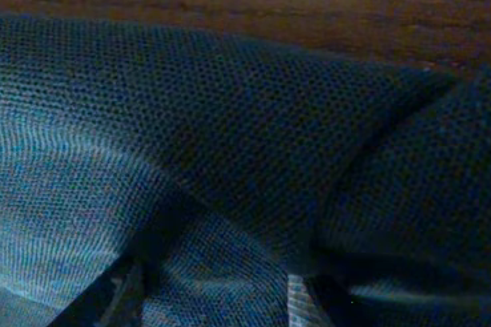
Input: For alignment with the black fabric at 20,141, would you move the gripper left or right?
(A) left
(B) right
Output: A
